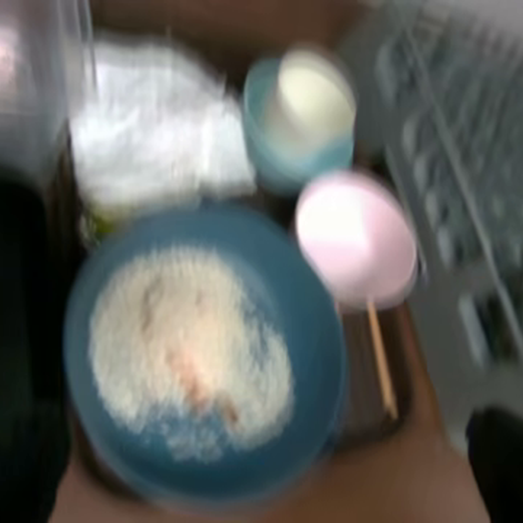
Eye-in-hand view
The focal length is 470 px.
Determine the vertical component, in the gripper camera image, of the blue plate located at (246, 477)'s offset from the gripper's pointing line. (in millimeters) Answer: Down by 198 mm
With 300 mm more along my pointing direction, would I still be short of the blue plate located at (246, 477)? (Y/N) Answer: N
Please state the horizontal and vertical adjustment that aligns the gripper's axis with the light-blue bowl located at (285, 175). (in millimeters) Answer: Right by 15 mm, down by 42 mm
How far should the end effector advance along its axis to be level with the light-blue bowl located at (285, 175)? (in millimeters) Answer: Roughly 339 mm
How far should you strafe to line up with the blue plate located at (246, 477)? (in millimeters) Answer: Left by 15 mm
